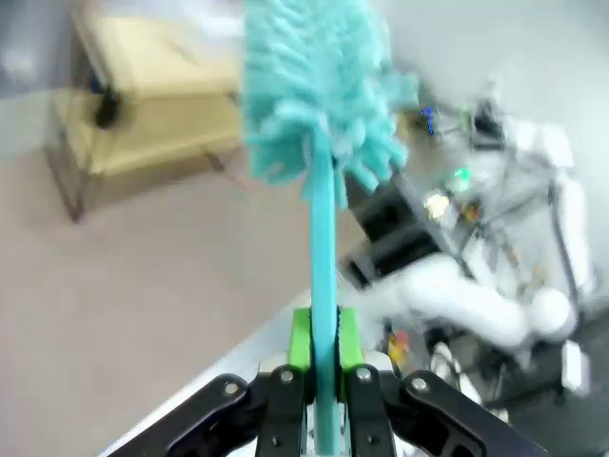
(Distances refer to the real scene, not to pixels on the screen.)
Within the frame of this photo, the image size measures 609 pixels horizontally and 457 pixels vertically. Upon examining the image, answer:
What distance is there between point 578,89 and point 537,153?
2.87 meters

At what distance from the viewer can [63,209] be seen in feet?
1.86

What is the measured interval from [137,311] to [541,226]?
12.675 ft

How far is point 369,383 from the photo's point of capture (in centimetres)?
9.8

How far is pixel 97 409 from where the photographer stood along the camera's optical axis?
455 mm

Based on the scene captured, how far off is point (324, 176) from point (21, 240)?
639 mm

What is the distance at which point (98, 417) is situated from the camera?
45.0 centimetres

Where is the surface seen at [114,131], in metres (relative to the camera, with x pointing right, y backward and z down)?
(-0.346, -0.540, -0.184)

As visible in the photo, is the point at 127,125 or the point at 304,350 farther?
the point at 127,125

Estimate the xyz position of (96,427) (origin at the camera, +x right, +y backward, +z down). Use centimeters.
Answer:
(-35.3, -43.9, 32.5)

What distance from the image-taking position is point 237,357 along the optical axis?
787mm

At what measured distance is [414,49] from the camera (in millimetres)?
3216

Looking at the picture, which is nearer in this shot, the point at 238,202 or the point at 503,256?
the point at 238,202

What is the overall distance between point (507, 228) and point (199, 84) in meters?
3.80

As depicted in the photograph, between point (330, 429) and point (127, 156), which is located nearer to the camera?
point (330, 429)

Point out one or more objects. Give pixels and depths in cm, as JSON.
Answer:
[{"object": "teal fluffy duster", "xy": [318, 91], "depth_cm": 14.4}, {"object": "shelf", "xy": [144, 113], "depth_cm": 60.0}]

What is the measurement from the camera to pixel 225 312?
70.7 cm

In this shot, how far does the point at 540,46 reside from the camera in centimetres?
240.2
